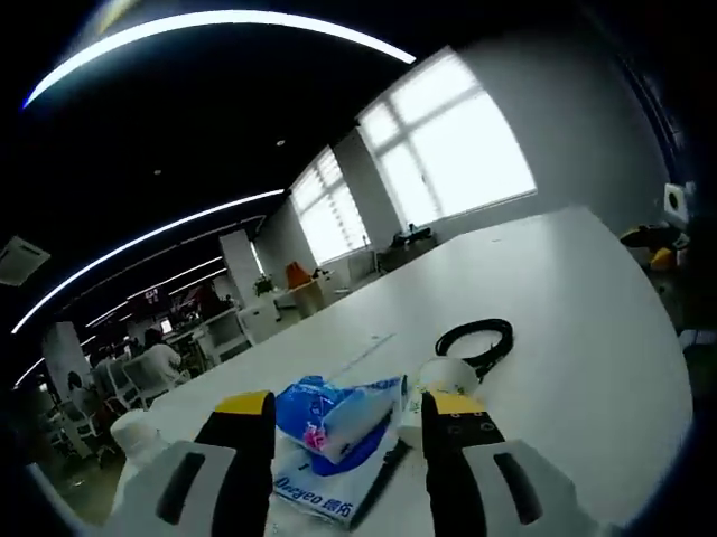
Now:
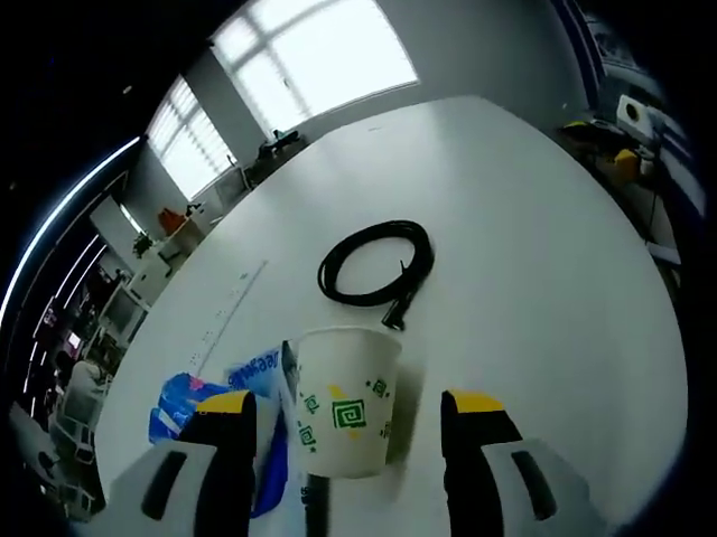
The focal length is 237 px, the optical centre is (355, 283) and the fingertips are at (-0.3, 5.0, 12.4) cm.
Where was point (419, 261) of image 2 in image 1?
[503, 344]
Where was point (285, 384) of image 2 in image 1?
[399, 397]
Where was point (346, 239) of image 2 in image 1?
[460, 327]
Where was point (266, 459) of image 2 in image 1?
[367, 433]
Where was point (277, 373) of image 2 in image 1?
[395, 390]
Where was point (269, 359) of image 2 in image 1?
[391, 382]
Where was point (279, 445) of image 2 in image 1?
[380, 428]
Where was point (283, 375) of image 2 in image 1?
[400, 392]
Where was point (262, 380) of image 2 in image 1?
[381, 392]
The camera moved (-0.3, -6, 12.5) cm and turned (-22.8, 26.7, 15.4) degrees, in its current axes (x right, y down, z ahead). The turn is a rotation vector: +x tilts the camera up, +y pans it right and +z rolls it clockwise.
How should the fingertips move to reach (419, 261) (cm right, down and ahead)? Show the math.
In image 1: (503, 344)
Lens distortion: too large to triangulate
Depth by eye ≈ 22.8 cm
Right of the camera ≈ 6.4 cm
Down from the camera ≈ -2.2 cm
Offset = (right, down, depth) − fingertips = (6.4, -2.2, 22.8) − (-0.3, 5.0, 12.4) = (6.7, -7.2, 10.4) cm
Would the fingertips close on that exact spot? no
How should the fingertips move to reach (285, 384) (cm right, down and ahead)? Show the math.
In image 1: (399, 397)
Lens distortion: small
With the camera's turn undone = (399, 397) rotated by (22.8, -26.7, -15.4) degrees = (302, 295)
Disparity in y = 295 − 384 = -89 px
Pixels from centre = 295 − 283 = 12 px
Depth = (focal length × move down − pixels from centre × move ahead) / disparity = (237 × (-6) − 12 × 12.5) / (-89) = (-1422 − 150) / (-89) = -1572 / (-89) = 17.7 cm
Right of the camera ≈ -5.7 cm
Down from the camera ≈ 8.3 cm
Offset = (right, down, depth) − fingertips = (-5.7, 8.3, 17.7) − (-0.3, 5.0, 12.4) = (-5.4, 3.3, 5.3) cm
Would the fingertips close on that exact spot? no
